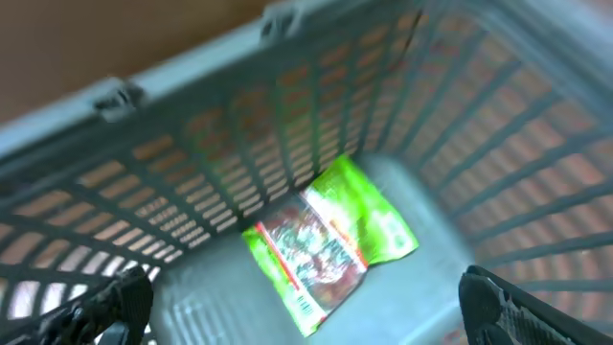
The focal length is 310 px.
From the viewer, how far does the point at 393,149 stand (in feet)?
1.235

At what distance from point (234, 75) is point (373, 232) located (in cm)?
24.9

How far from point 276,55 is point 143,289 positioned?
0.142 meters

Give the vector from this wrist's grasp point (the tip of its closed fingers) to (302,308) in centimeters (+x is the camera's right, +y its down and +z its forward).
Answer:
(-0.5, 11.1, 23.8)

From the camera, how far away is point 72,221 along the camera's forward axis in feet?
0.667

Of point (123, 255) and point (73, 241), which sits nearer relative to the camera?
point (73, 241)

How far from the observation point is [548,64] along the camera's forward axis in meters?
0.190

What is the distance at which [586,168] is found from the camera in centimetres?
20.1

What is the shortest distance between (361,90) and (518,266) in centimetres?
22.0

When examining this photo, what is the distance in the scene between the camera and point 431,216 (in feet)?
1.222

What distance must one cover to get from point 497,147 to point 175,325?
14.61 inches

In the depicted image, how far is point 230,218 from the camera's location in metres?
0.341

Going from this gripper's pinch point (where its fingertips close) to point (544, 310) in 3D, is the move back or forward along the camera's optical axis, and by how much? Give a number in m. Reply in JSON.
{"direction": "back", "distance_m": 0.030}

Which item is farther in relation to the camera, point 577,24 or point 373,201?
point 373,201

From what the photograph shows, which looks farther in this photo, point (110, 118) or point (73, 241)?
point (73, 241)

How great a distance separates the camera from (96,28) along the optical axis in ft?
0.714

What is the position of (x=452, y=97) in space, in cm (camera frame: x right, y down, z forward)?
(12.9, -6.8, 27.5)

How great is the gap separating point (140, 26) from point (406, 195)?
0.322 m

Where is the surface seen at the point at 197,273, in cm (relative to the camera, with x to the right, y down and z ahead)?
(-12.8, 11.7, 36.2)

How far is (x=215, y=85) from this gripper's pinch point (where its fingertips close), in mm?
128

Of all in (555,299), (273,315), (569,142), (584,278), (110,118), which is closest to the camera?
(110,118)

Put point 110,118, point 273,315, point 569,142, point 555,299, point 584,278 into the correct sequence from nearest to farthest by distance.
point 110,118 < point 569,142 < point 584,278 < point 555,299 < point 273,315

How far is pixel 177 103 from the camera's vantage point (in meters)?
0.172

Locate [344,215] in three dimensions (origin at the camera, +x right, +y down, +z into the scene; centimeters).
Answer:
(4.2, 4.8, 35.8)

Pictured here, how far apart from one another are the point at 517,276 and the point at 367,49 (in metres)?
0.257

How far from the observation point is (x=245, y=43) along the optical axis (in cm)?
17.2

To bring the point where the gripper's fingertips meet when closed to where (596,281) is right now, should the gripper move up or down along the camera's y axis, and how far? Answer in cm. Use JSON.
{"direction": "down", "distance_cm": 4.2}
